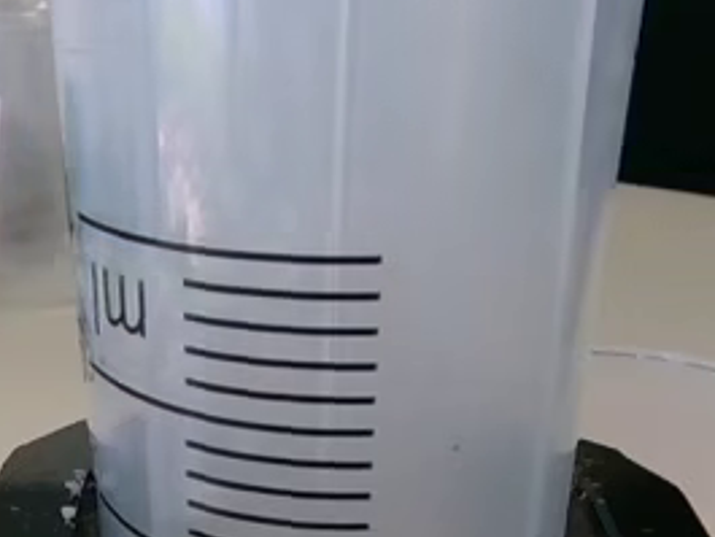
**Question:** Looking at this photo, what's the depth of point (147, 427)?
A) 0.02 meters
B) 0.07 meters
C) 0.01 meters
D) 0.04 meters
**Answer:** B)

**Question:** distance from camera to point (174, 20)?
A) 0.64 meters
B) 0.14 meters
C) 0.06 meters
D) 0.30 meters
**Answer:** C)

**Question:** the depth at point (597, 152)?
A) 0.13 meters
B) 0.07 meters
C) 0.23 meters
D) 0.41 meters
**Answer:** B)

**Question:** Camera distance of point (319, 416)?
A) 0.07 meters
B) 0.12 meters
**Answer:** A)

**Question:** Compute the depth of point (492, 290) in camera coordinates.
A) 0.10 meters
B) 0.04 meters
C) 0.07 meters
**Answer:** C)

